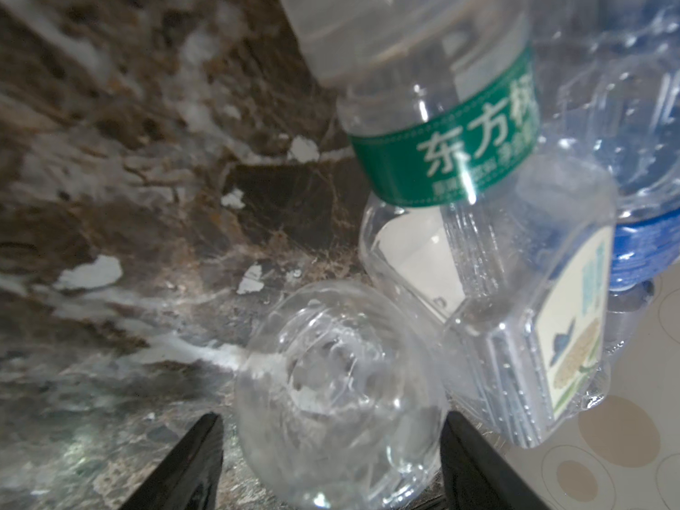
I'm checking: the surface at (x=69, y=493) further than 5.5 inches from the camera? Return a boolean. False
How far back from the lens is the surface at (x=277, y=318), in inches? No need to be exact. 4 inches, roughly.
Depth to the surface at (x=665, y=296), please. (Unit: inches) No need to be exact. I'd say 22 inches.
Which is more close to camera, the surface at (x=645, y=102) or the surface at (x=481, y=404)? The surface at (x=645, y=102) is closer to the camera.
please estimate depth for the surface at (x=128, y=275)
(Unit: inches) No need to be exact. It's about 3 inches away.
